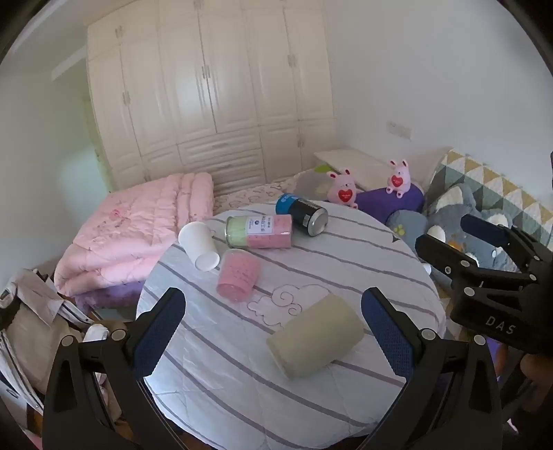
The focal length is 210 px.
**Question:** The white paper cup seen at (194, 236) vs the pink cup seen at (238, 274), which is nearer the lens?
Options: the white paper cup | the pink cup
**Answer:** the pink cup

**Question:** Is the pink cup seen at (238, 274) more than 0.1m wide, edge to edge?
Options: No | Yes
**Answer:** No

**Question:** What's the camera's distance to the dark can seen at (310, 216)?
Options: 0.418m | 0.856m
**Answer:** 0.418m

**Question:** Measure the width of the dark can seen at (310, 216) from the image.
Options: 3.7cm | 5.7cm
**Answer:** 5.7cm

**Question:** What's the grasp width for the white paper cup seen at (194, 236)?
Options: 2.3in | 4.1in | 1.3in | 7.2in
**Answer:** 2.3in

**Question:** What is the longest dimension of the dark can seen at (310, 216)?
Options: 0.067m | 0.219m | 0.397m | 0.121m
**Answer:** 0.121m

